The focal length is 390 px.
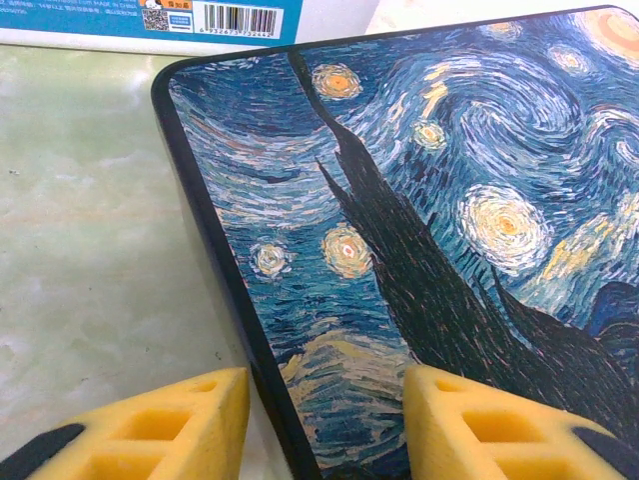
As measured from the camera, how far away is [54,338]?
0.158 metres

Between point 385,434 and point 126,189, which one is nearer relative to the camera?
point 385,434

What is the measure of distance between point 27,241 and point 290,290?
143 millimetres

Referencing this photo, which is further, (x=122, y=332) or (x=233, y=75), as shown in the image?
(x=122, y=332)

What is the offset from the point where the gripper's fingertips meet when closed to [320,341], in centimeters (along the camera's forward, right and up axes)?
(-0.3, -0.1, 0.6)

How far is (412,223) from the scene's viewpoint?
11.3 centimetres

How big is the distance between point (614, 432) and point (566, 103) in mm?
115

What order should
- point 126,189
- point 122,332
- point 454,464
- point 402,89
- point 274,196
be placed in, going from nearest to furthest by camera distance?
point 454,464 < point 274,196 < point 402,89 < point 122,332 < point 126,189

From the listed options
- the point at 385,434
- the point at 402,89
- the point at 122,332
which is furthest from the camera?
the point at 122,332

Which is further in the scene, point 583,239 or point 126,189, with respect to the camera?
point 126,189

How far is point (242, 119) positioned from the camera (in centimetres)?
11.7

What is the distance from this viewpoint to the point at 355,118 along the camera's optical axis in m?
0.126

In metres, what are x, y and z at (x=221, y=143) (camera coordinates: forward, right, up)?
(0.112, -0.028, 0.027)

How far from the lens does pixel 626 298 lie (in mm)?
117

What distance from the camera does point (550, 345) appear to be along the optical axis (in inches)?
4.12

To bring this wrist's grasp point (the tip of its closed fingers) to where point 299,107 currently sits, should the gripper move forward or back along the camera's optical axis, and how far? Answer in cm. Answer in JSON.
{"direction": "forward", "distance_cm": 2.8}

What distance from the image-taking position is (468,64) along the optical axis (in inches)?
5.80

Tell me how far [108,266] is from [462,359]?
15.2 centimetres

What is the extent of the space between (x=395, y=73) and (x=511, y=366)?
0.331 feet

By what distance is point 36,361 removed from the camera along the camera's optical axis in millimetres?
153

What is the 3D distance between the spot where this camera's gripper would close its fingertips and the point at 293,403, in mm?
13

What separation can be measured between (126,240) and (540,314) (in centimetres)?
16.9

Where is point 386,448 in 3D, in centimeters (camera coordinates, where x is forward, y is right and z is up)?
(8.6, 1.5, -4.6)

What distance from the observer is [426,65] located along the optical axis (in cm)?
14.2

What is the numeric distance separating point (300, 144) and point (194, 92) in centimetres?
3.6

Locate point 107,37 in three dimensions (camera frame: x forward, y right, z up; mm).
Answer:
(213, -117, 111)

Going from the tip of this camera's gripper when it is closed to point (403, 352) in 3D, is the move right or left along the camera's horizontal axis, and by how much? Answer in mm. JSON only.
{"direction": "right", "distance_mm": 19}
